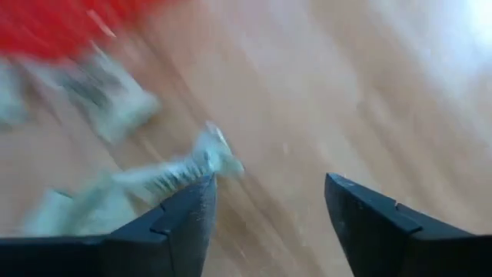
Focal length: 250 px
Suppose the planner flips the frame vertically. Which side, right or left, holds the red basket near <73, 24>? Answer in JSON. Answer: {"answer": "left"}
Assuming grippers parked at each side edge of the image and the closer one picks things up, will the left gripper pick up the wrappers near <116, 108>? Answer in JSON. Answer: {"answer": "yes"}
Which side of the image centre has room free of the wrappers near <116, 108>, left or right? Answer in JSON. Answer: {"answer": "right"}
